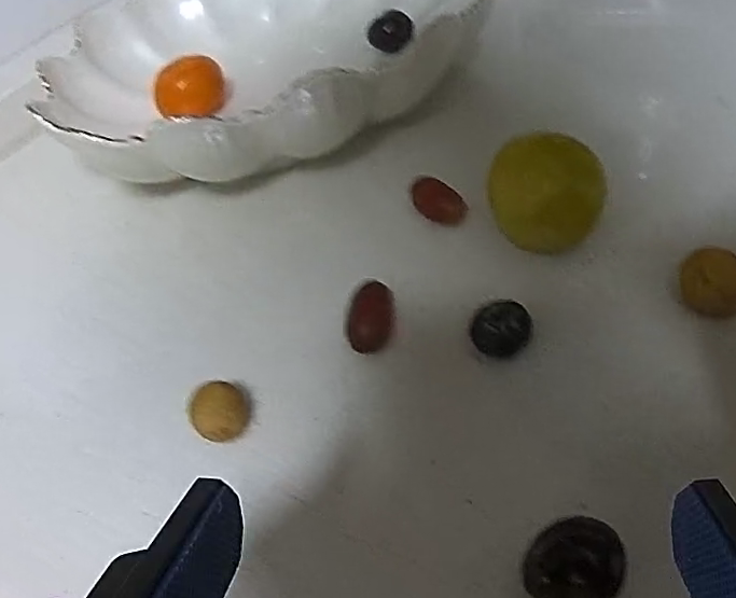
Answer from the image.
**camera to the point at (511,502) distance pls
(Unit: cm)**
20

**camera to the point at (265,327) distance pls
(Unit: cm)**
28

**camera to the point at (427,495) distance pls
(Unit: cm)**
21

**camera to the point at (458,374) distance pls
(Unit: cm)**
24

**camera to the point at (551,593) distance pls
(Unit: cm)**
16

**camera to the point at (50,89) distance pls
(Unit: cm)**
35

